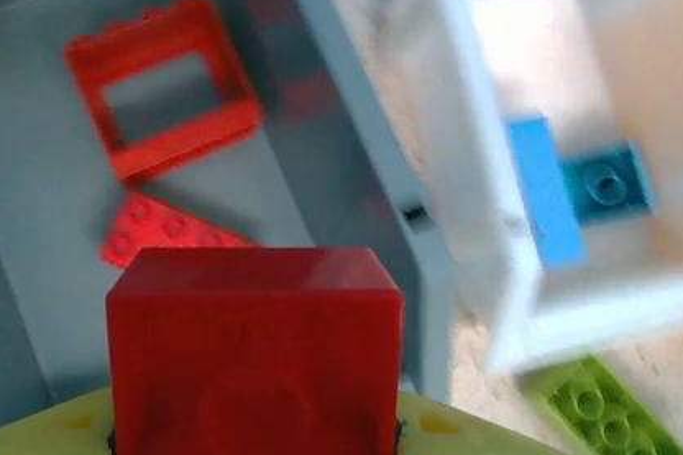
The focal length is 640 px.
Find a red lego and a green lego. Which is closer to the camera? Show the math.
Red lego: pixel (256, 357), depth ≈ 6.3 cm
Green lego: pixel (582, 396), depth ≈ 26.9 cm
Compare the depths: 6.3 < 26.9
Closer: red lego
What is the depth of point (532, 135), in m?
0.27
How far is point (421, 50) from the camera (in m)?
0.27
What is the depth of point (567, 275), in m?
0.29
